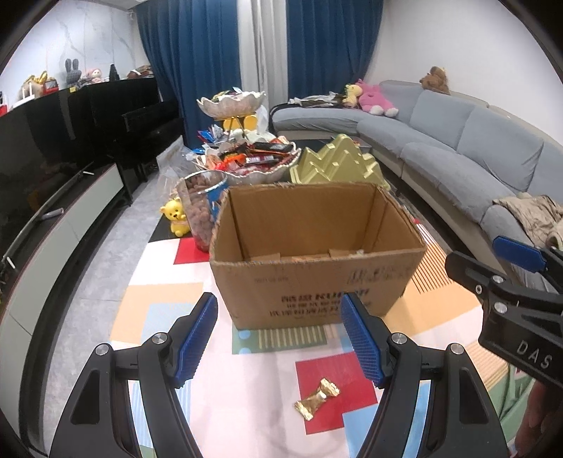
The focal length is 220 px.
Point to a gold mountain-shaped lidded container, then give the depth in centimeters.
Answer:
[334,163], 38.7 centimeters

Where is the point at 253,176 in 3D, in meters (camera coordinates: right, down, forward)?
(-0.055, -0.134, 0.446)

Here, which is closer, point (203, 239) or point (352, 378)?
point (352, 378)

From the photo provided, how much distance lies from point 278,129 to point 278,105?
1.966ft

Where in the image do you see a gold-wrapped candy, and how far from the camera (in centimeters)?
[317,398], 20.5 centimeters

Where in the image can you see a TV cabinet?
(75, 224)

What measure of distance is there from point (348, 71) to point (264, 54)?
1.026 metres

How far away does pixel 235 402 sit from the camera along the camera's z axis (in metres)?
0.212

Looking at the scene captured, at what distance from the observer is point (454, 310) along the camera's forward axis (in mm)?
277

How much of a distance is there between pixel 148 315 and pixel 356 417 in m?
0.355

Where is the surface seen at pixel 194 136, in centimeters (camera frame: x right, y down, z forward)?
(-101.1, -121.7, 222.7)

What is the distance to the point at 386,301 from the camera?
25.8 centimetres

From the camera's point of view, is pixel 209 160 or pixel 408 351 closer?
pixel 408 351

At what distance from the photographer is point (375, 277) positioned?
0.215 meters

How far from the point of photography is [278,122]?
1698 mm

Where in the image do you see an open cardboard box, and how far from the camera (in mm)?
(310, 278), 208 mm

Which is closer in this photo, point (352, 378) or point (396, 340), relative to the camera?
point (396, 340)

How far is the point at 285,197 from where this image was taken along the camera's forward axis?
1.018ft

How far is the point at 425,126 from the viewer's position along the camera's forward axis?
1.384 metres

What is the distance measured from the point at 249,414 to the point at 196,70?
2728mm

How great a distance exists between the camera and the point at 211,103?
1.478 feet
